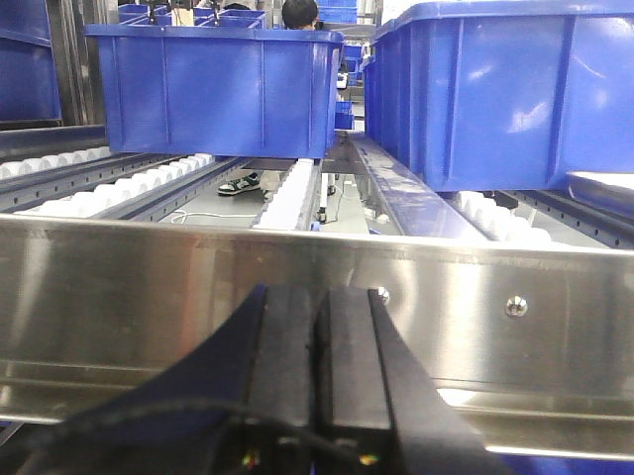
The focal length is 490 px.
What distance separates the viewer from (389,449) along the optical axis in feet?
0.224

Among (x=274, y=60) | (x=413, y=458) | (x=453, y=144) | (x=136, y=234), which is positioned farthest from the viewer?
(x=274, y=60)

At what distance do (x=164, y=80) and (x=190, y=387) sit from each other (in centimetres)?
66.9

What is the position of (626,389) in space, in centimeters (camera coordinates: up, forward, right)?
(-7.2, 20.2, 13.2)

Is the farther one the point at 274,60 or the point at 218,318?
the point at 274,60

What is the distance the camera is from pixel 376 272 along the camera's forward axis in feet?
0.679

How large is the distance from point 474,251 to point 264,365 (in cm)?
14.5

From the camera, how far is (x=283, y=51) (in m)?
0.667

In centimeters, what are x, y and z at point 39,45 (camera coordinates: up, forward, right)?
(32.3, 93.5, -50.4)

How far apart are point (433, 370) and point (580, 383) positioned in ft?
0.202

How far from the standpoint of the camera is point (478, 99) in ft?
1.450

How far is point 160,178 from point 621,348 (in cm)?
45.2

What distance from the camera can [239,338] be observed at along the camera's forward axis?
88 millimetres

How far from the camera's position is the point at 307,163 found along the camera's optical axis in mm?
680

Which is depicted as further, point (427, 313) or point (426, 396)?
point (427, 313)

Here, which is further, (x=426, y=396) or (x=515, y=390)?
(x=515, y=390)

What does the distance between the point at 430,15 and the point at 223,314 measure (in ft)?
1.117

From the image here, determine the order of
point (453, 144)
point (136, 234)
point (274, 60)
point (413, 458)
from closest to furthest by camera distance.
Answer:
point (413, 458)
point (136, 234)
point (453, 144)
point (274, 60)

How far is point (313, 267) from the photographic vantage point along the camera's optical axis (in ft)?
0.681

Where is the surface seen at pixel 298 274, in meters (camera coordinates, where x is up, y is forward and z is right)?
(-0.025, 0.208, -0.003)

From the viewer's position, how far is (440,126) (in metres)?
0.457

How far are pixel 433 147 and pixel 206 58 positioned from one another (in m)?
0.355

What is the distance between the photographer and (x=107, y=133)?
71.1 centimetres
